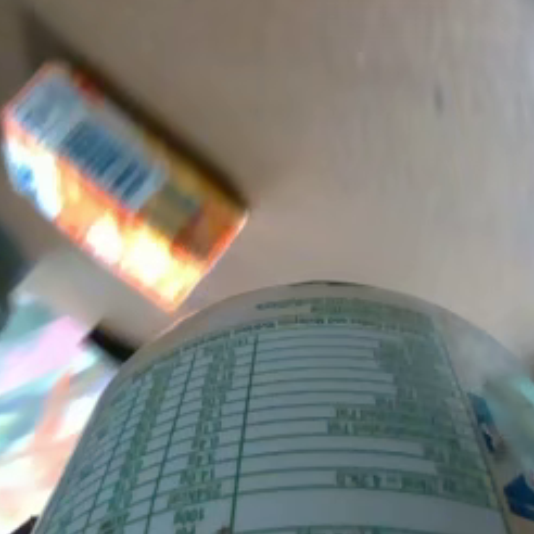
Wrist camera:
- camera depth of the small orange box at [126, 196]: 8.0 in
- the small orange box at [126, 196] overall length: 2.9 in
